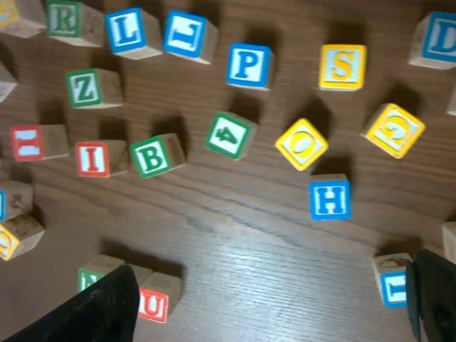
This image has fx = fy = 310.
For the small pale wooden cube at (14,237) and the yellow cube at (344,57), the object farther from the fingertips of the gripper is the small pale wooden cube.
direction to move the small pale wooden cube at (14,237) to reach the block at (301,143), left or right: right
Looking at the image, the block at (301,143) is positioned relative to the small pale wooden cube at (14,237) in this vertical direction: up.
